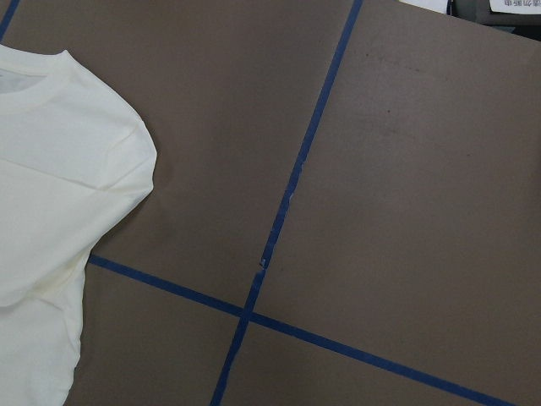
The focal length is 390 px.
* **sensor-to-surface at (94, 200) distance (millimeters):** 441
* **direct distance the surface at (227, 13)–the surface at (438, 200) (millimeters):** 328
* **depth at the surface at (227, 13) (millimeters):** 471
* **the surface at (391, 351) depth (from camera) (millimeters):** 406
* **depth to the surface at (79, 170) (millimeters):** 447
* **measured depth of the surface at (438, 200) (millimeters):** 428
* **distance camera to the surface at (27, 281) (millimeters):** 427
* **the surface at (13, 353) range from camera (millimeters):** 414
